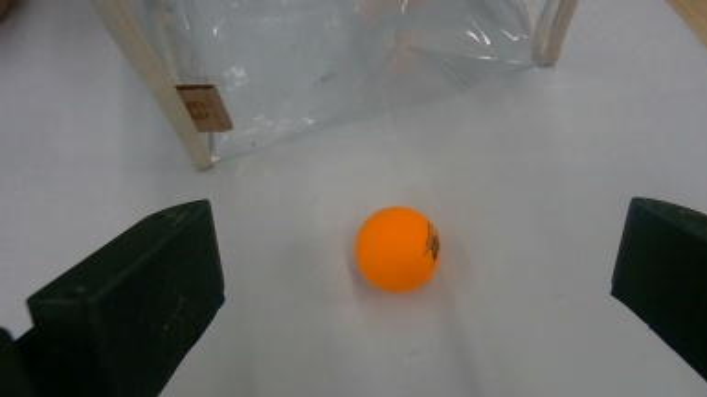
Prompt: Suppose a straight sweep across the picture passes the orange ball and then the small brown tag near [201, 98]. Does it end on the right or left side?
Response: left

Prompt: If the small brown tag near [201, 98] were pulled directly toward the orange ball, would it move to the left or right in the image?
Response: right

Prompt: Suppose the image is a map with north at the top. Is the small brown tag near [201, 98] north of the orange ball?
Response: yes

